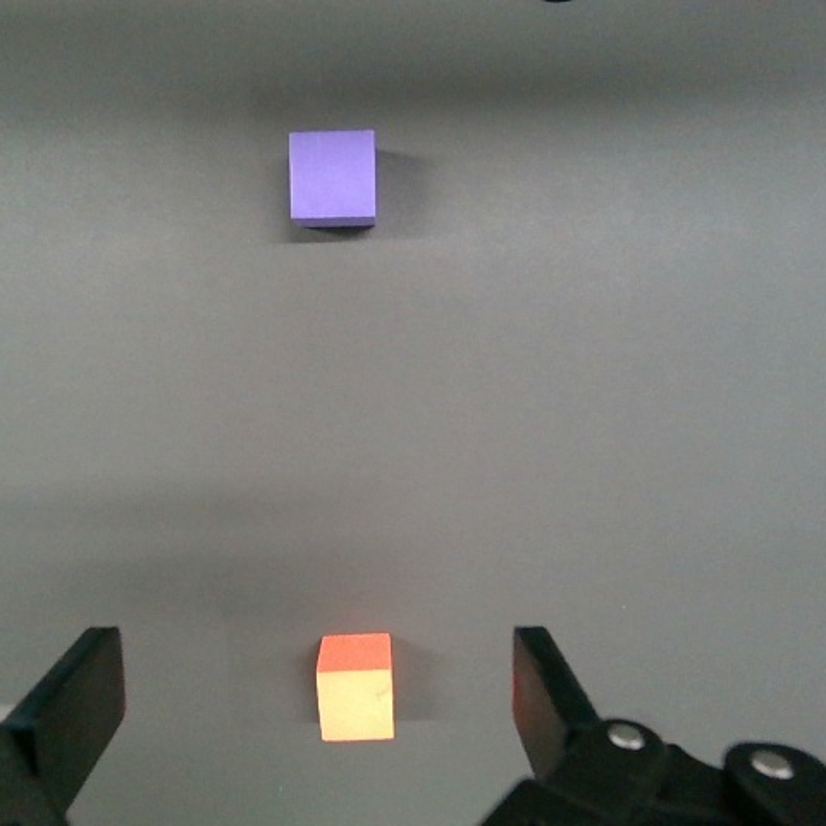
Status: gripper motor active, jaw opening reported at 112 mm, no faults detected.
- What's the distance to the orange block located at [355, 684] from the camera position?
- Close to 0.544 m.
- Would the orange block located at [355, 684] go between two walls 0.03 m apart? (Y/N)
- N
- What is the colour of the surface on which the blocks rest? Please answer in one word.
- Grey
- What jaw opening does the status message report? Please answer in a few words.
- 112 mm
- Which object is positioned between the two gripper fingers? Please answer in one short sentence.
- A block with an orange top is between the two gripper fingers.
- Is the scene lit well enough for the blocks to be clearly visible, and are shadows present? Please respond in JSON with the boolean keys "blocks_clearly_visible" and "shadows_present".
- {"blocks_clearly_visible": true, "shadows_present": true}
